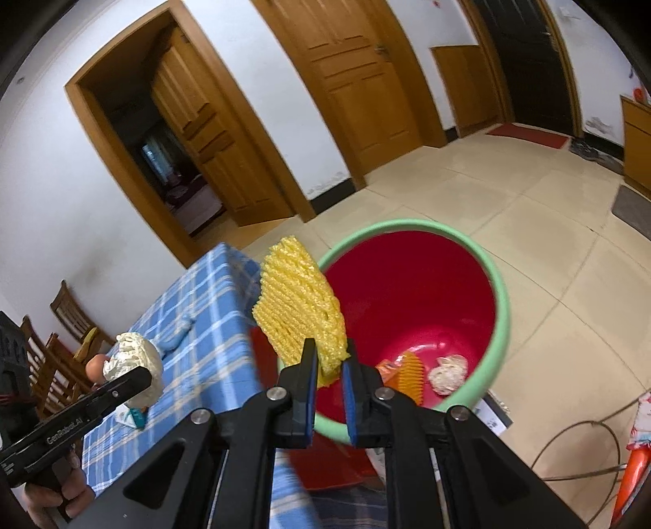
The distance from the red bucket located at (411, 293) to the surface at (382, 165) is 1.87 meters.
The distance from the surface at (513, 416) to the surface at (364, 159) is 1.92 meters.
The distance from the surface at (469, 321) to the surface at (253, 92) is 1.59 meters.
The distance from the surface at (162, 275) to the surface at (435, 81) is 2.62 meters.
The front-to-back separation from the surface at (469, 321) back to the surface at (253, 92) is 0.82 meters.
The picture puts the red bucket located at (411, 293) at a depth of 0.36 meters.
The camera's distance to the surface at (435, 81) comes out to 1.40 meters.
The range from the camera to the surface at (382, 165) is 1.90 meters.
